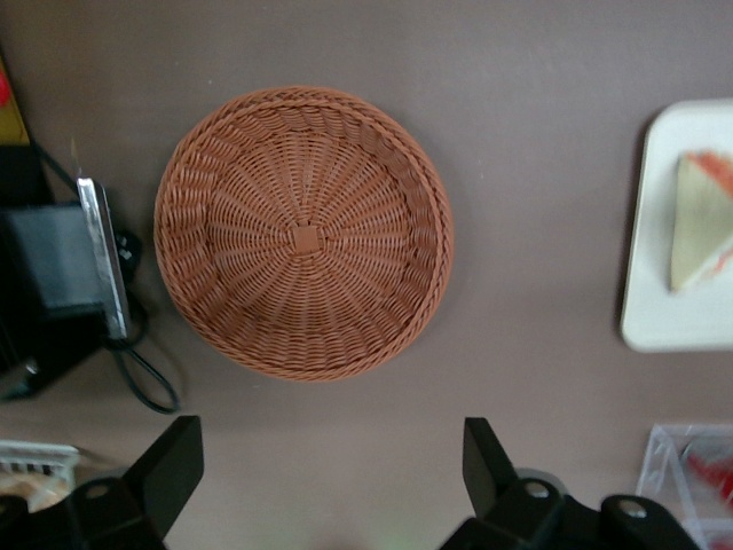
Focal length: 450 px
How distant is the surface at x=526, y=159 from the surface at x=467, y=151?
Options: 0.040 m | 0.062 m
0.062 m
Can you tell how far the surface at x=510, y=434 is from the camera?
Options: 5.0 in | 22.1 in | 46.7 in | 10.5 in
22.1 in
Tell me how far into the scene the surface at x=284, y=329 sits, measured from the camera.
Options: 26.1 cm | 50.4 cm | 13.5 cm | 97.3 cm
50.4 cm
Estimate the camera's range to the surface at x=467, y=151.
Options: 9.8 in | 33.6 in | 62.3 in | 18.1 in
18.1 in
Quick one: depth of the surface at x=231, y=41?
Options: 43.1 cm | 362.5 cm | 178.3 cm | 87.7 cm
43.1 cm
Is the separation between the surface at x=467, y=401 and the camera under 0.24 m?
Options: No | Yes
No
